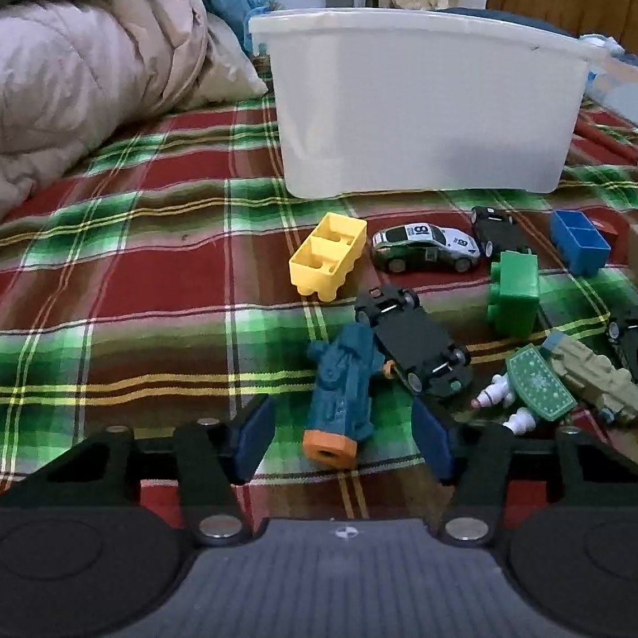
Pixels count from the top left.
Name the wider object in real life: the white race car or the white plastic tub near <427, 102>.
The white plastic tub.
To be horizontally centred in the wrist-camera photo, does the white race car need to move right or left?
Left.
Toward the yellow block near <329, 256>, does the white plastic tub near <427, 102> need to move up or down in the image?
Down.
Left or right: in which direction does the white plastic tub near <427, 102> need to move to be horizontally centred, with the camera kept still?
Left.
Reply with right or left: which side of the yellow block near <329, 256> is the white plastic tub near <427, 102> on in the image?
Right.
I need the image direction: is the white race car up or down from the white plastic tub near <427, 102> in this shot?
Down.
